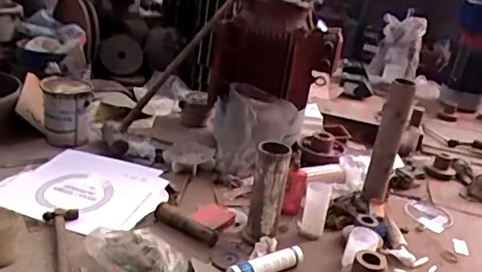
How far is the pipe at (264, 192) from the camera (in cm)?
149.3
